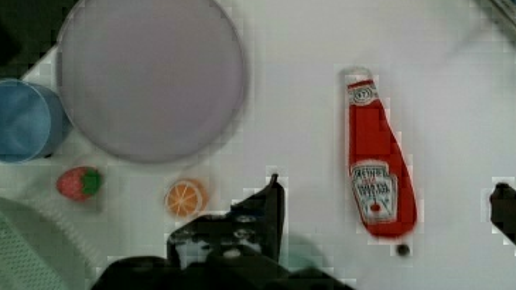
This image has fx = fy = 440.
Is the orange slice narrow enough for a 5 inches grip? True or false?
True
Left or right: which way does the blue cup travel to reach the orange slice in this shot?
right
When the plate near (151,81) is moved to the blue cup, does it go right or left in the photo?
left
